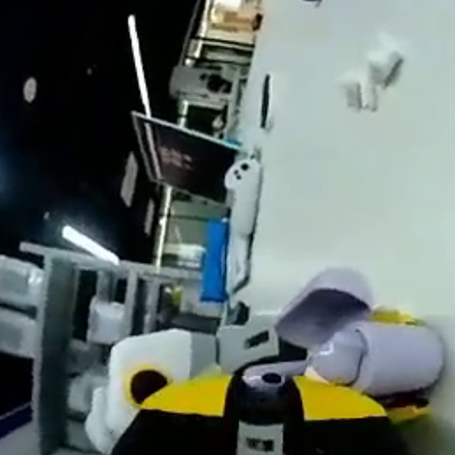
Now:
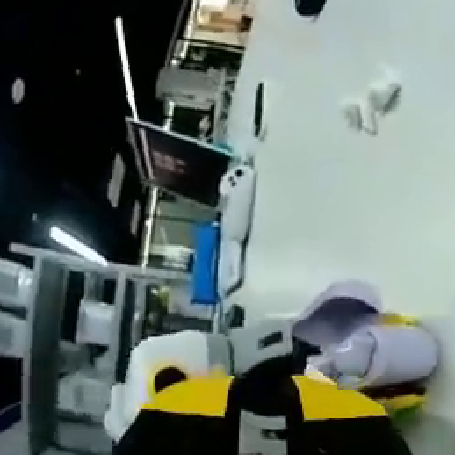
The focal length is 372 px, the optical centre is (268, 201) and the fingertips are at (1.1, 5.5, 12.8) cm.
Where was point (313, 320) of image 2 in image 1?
[296, 316]
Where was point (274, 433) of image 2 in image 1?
[263, 442]
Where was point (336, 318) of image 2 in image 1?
[321, 314]
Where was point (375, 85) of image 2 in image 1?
[375, 56]
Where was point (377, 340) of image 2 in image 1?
[367, 340]
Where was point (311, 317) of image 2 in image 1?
[294, 312]
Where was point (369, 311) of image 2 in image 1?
[359, 306]
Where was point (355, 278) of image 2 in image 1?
[343, 266]
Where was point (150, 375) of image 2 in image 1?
[127, 376]
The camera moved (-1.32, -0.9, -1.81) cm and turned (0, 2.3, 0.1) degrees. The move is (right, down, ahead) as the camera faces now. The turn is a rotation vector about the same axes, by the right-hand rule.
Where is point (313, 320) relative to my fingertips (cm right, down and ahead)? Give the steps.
Match in image 1: (296, 316)
Lens distortion: small
Corrected for the turn = (296, 316) rotated by (0, -2.3, -0.1) degrees = (281, 316)
Parallax in x = 281 - 313 = -32 px
Pixels from centre = 281 - 268 = 13 px
Depth = (focal length · move right - pixels from centre · move ahead) / parallax = (372 · (-1.32) - 13 · (-1.81)) / (-32) = (-491.04 - (-23.53)) / (-32) = -467.51 / (-32) = 14.6 cm
Right of the camera ≈ 1.9 cm
Down from the camera ≈ 4.9 cm
Offset = (right, down, depth) - fingertips = (1.9, 4.9, 14.6) - (1.1, 5.5, 12.8) = (0.8, -0.6, 1.8) cm
Between the fingers? no
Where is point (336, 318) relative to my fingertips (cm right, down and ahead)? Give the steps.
Match in image 1: (321, 314)
Lens distortion: small
Corrected for the turn = (321, 314) rotated by (0, -2.3, -0.1) degrees = (306, 313)
Parallax in x = 306 - 336 = -30 px
Pixels from centre = 306 - 268 = 38 px
Depth = (focal length · move right - pixels from centre · move ahead) / parallax = (372 · (-1.32) - 38 · (-1.81)) / (-30) = (-491.04 - (-68.78)) / (-30) = -422.26 / (-30) = 14.1 cm
Right of the camera ≈ 2.7 cm
Down from the camera ≈ 4.7 cm
Offset = (right, down, depth) - fingertips = (2.7, 4.7, 14.1) - (1.1, 5.5, 12.8) = (1.6, -0.8, 1.3) cm
Between the fingers? maybe
